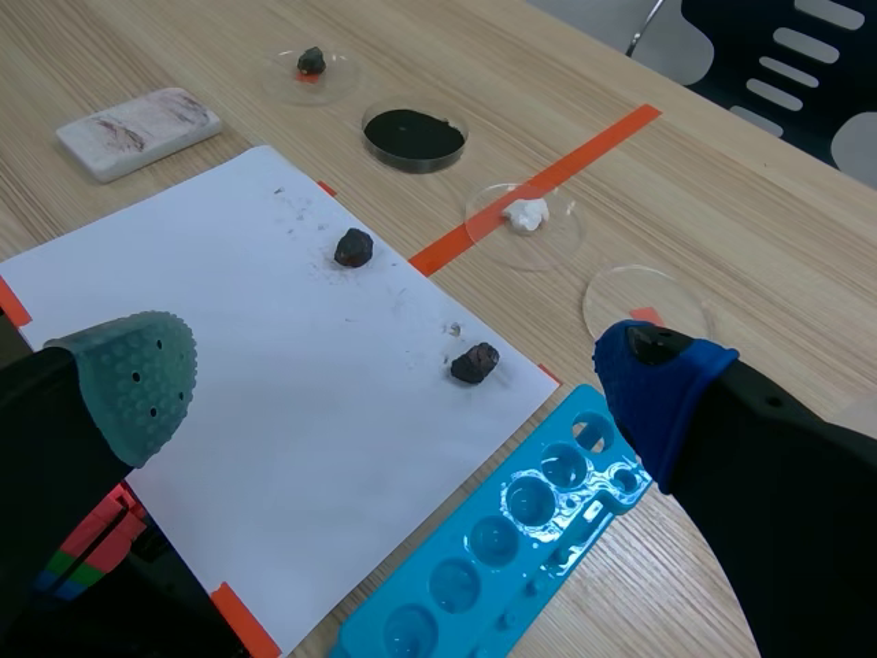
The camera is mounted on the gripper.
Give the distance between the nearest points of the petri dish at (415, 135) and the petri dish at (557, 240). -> roughly 3.3 centimetres
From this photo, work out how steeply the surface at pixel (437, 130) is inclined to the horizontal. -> roughly 3°
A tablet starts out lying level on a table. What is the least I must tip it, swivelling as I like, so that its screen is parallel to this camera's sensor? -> roughly 35°
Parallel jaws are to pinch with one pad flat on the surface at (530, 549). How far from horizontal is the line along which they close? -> roughly 84°
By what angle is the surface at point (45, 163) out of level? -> roughly 0°
